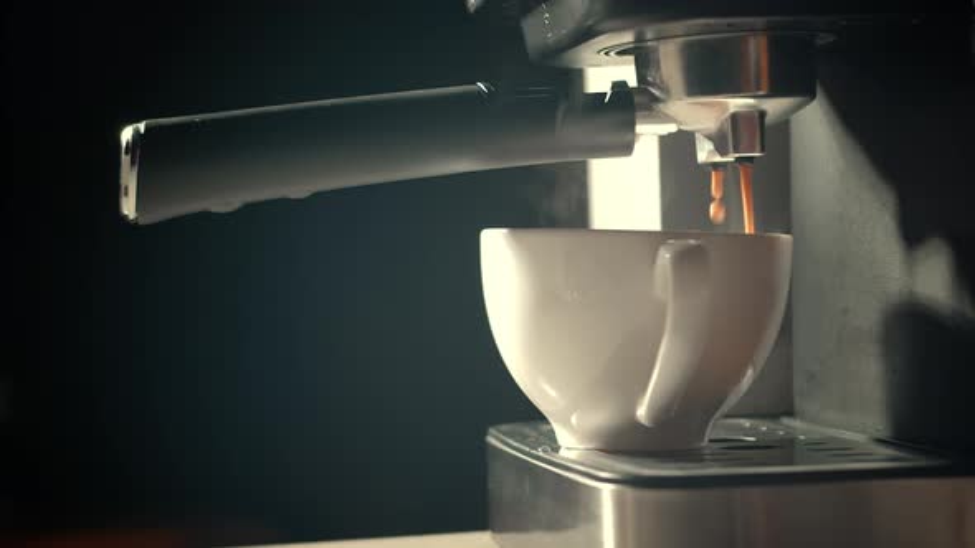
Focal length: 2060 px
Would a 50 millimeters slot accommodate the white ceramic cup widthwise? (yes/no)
no
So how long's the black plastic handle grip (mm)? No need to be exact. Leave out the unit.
137
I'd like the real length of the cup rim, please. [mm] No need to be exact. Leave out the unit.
81
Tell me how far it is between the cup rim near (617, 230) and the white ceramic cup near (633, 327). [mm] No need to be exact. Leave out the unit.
27
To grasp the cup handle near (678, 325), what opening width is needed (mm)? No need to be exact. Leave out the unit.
10
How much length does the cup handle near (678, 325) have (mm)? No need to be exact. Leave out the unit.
48
